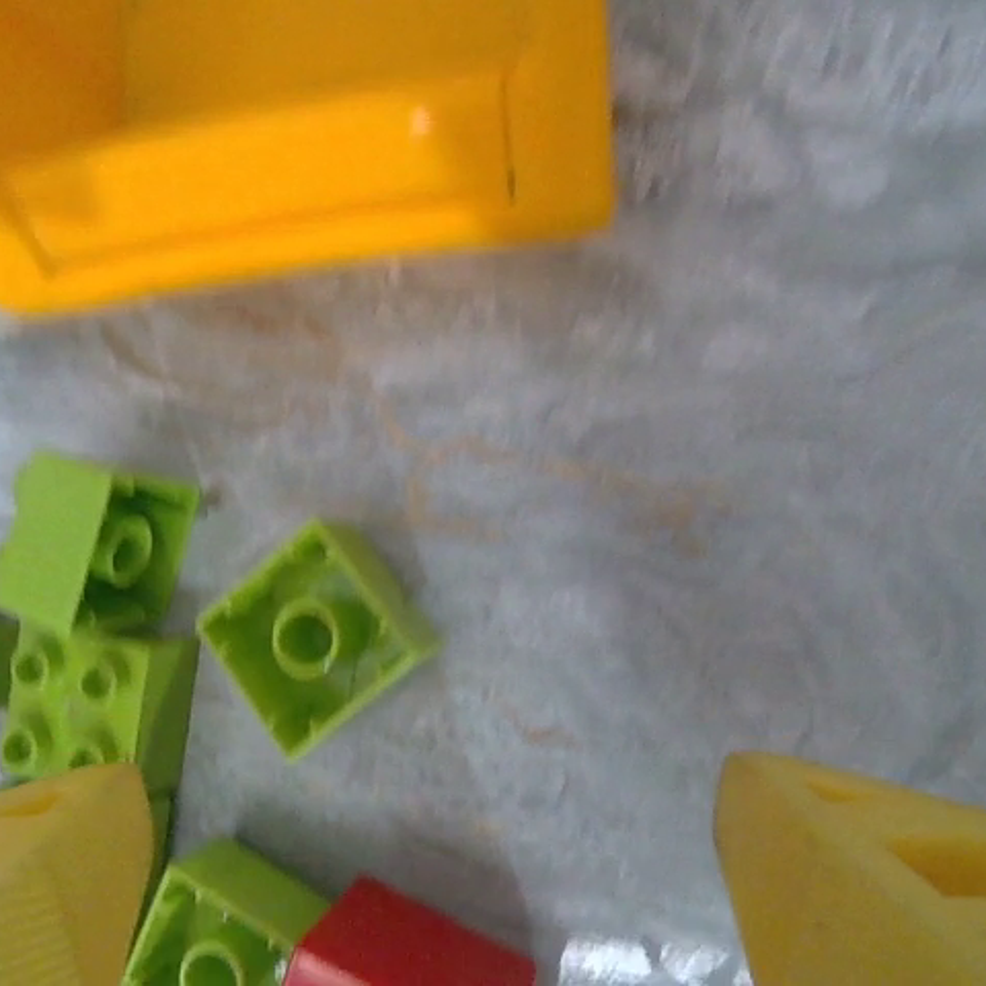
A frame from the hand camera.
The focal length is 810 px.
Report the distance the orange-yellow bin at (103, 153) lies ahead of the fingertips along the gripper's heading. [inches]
3.1 inches
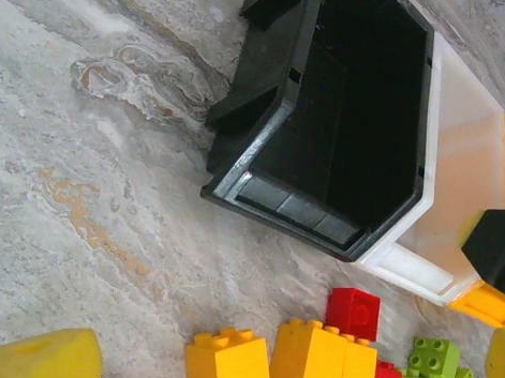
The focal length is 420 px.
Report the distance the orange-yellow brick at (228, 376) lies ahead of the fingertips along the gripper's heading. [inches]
3.1 inches
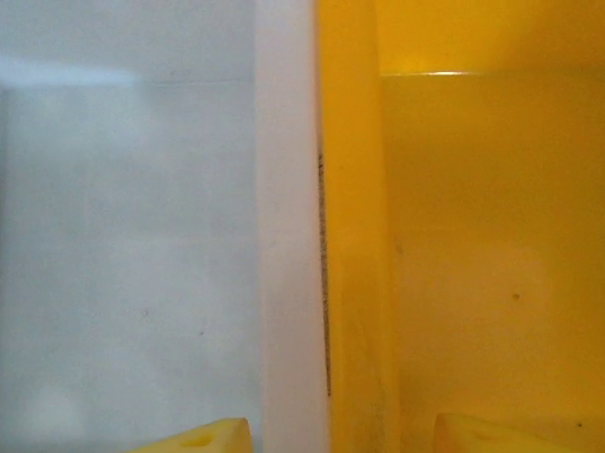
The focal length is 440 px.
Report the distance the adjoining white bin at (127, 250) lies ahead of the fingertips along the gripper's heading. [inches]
2.6 inches
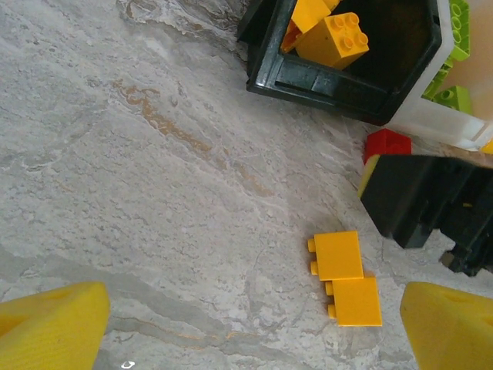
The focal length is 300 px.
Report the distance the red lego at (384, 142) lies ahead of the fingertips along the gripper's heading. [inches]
6.6 inches
